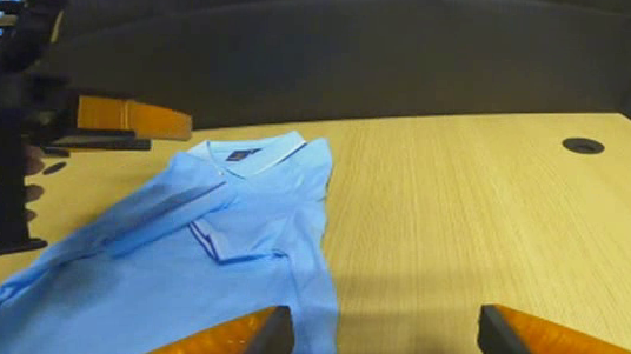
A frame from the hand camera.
**Question:** Measure how far point 573,17 and point 240,169 are from each other. Use centimeters. Roughly is fine. Return JSON.
**Answer:** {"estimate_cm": 53}

**Question:** which one is more distant point 557,182 or point 540,236
Return JSON.
**Answer:** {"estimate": "point 557,182"}

**Question:** Depth of point 353,282 from the viewer, in centimeters? Roughly is fine. Return JSON.
**Answer:** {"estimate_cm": 25}

**Question:** Can you tell if point 420,321 is more than 10 centimetres away from the camera? Return JSON.
**Answer:** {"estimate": true}

**Question:** What is the depth value of point 533,11, in centimeters? Roughly is fine. Return JSON.
**Answer:** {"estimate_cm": 37}

